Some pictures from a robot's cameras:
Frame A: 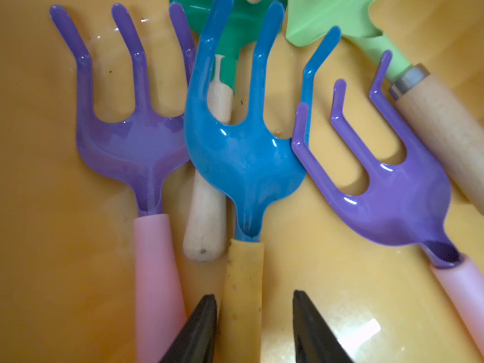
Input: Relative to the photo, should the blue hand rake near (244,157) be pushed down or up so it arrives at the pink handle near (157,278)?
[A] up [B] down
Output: [B]
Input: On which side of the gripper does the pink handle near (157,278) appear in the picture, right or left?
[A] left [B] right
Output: [A]
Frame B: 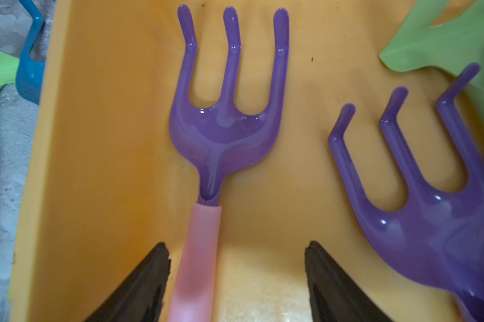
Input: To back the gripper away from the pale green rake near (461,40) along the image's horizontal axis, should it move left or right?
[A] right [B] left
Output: [B]
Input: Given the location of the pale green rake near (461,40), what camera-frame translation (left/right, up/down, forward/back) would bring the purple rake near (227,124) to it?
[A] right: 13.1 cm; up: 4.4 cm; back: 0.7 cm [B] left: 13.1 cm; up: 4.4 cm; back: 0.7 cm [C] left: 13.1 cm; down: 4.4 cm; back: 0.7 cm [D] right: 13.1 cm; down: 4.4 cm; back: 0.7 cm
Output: [A]
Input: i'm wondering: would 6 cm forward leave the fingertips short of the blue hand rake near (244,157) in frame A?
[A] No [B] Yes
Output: [A]
